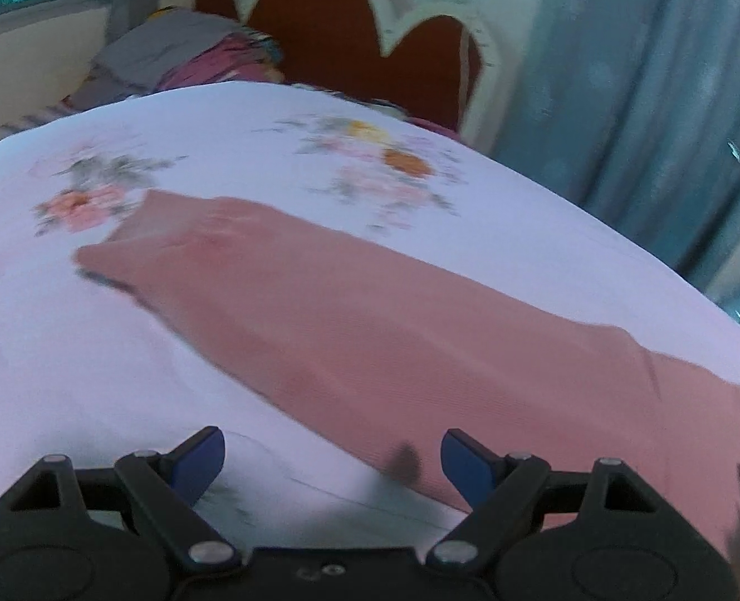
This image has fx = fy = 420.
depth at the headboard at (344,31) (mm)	1304
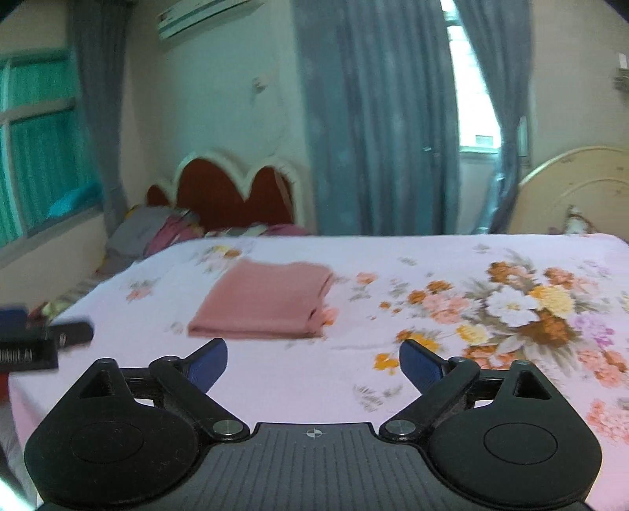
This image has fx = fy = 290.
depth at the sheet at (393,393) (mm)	341
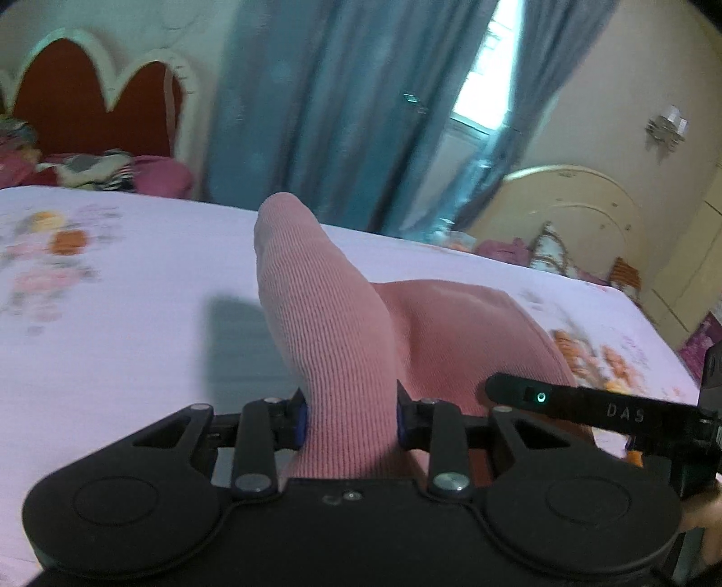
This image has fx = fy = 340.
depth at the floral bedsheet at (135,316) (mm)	266
